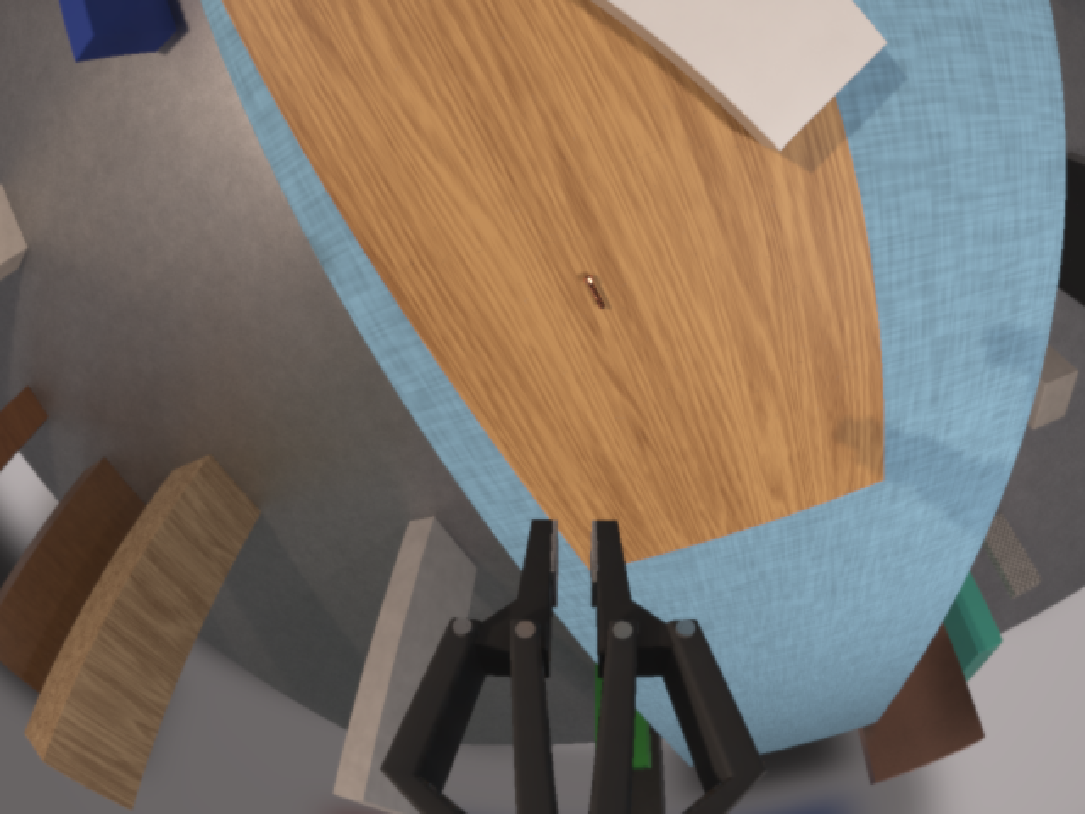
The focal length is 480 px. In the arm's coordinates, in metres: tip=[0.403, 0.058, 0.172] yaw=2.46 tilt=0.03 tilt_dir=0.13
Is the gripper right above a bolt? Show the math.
Bolt: pixel (594, 290)
Where the gripper would land: (583, 298)
Gap right in the picture ≈ 0.007 m
Gap up in the picture ≈ 0.008 m
Picture right, in the arm's axes = (cos(yaw), sin(yaw)) = (cos(2.46), sin(2.46)) = (-0.777, 0.630)
Picture up, in the arm's axes = (-sin(yaw), cos(yaw)) = (-0.630, -0.777)
Move = gap right × picture right + gap up × picture up = 0.007 × (-0.777, 0.630) + 0.008 × (-0.630, -0.777) = (-0.010, -0.002) m
Target = tip + move = (0.403, 0.058) + (-0.010, -0.002) = (0.393, 0.056) m
Distance to move = √((-0.010)² + (-0.002)²) = 0.010 m
Lined up (within 0.02 m)? 0.010 < 0.02, so yes
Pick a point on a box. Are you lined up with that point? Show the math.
Box: pixel (758, 53)
Where the gripper would land: (583, 298)
Gap right in the picture ≈ 0.082 m
Gap up in the picture ≈ 0.150 m
Picture right, in the arm's axes = (cos(yaw), sin(yaw)) = (cos(2.46), sin(2.46)) = (-0.777, 0.630)
Picture up, in the arm's axes = (-sin(yaw), cos(yaw)) = (-0.630, -0.777)
Move = gap right × picture right + gap up × picture up = 0.082 × (-0.777, 0.630) + 0.150 × (-0.630, -0.777) = (-0.158, -0.065) m
Target = tip + move = (0.403, 0.058) + (-0.158, -0.065) = (0.245, -0.007) m
Distance to move = √((-0.158)² + (-0.065)²) = 0.171 m
Lined up (within 0.02 m)? 0.171 ≥ 0.02, so no
